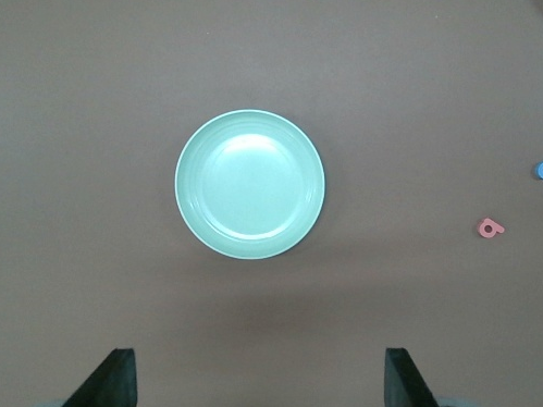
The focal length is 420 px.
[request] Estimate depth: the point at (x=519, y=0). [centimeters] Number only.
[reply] 53.6
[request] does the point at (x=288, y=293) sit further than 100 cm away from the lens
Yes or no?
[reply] no
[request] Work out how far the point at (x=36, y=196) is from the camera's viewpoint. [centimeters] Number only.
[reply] 59.5
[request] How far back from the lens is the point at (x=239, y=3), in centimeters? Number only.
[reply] 55.3
